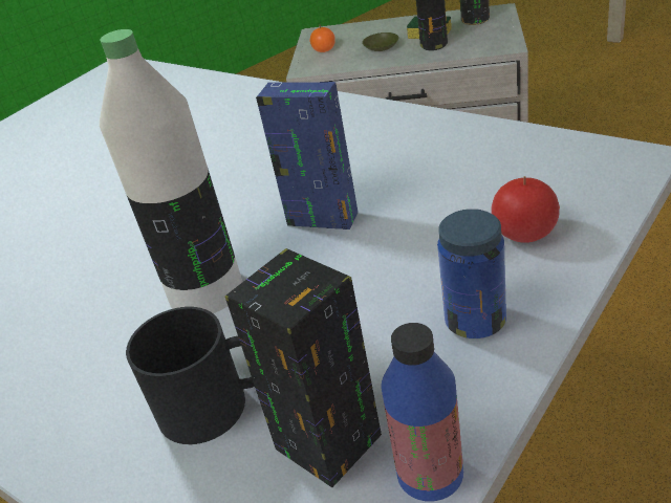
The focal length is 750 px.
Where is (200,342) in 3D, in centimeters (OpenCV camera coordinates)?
(-13.1, 8.8, 72.8)

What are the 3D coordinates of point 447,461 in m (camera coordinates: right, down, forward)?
(0.087, 0.164, 0.581)

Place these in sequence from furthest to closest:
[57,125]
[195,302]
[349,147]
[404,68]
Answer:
1. [404,68]
2. [57,125]
3. [349,147]
4. [195,302]

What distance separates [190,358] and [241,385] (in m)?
0.068

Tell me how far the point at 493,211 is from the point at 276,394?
0.361 metres

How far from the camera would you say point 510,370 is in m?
0.702

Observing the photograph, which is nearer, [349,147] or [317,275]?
[317,275]

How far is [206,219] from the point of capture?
77.6 centimetres

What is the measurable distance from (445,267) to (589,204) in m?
0.280

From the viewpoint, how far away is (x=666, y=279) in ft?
6.210

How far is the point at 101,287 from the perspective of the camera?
2.977ft

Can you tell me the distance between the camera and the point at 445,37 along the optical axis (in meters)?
1.841

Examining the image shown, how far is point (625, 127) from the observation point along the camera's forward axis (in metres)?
2.486

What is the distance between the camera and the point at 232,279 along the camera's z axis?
83.6cm

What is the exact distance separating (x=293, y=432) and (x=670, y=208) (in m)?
1.810

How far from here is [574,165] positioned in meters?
0.953

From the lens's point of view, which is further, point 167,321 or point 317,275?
point 167,321
